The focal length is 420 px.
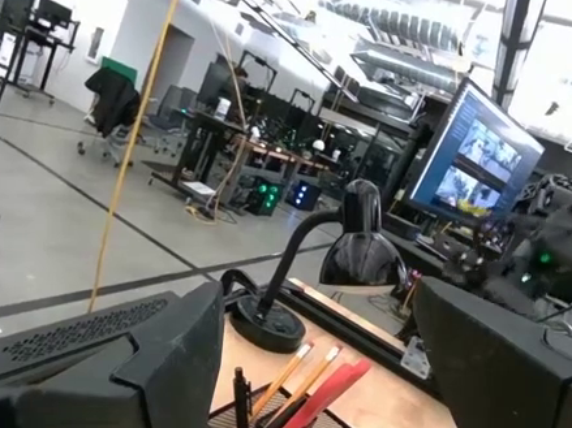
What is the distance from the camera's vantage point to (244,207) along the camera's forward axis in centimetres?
487.7

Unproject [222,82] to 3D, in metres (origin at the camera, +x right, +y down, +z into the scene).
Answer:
(-0.650, -1.332, 4.271)

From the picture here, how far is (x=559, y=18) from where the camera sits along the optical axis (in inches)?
136.72

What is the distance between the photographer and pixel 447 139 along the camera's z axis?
1.296 meters

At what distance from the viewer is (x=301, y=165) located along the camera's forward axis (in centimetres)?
515.8

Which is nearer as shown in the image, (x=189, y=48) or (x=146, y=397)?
(x=146, y=397)

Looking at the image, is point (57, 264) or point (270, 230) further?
point (270, 230)

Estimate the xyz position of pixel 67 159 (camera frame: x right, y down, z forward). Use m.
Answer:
(-2.084, -0.521, 3.958)

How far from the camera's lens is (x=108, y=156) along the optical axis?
4629 millimetres

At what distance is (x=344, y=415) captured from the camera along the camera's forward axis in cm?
56.1

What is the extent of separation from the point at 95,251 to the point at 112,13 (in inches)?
149.76

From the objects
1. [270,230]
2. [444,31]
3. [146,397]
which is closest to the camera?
[146,397]

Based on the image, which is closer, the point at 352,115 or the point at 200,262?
the point at 200,262

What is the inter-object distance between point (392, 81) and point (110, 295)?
4.181 meters

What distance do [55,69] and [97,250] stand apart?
3.649m

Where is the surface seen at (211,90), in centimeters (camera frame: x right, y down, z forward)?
(-75.5, -125.1, 426.3)

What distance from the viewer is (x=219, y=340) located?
0.097m

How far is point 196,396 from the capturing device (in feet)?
0.265

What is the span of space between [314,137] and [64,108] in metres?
3.246

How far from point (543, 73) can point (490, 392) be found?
170.35 inches

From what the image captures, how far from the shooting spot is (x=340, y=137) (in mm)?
5031

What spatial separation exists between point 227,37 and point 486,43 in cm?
291.5

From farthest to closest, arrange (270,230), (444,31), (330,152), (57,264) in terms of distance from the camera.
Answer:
(330,152)
(270,230)
(444,31)
(57,264)
